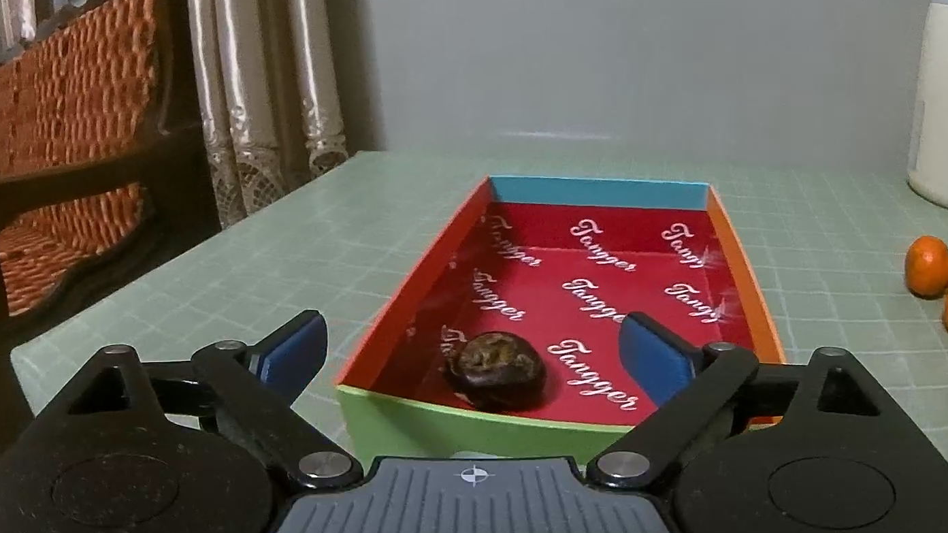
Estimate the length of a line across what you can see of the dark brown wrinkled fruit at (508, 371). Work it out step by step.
Physical span ≈ 5.0 cm
Opposite edges: (444, 371), (546, 371)
Span in pixels = 546 − 444 = 102 px
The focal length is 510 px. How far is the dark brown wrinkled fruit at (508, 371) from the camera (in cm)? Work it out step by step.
Depth = focal length × physical span / span in pixels = 510 × 5.0 / 102 = 25.0 cm
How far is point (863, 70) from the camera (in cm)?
47.7
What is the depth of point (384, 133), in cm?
78.9
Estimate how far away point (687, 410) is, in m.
0.073
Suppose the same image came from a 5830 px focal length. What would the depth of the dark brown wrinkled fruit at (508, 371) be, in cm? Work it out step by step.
Depth = focal length × physical span / span in pixels = 5830 × 5.0 / 102 = 285.8 cm
